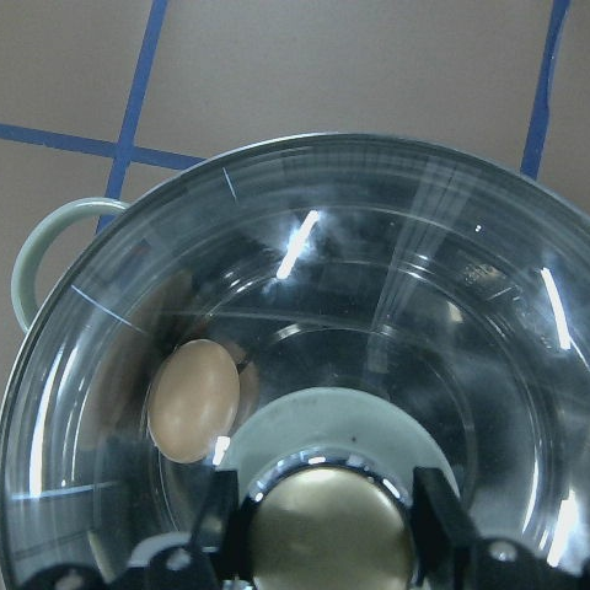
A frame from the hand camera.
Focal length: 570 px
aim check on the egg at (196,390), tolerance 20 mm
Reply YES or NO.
NO.
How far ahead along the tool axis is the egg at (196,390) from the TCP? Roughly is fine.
Around 11 cm.
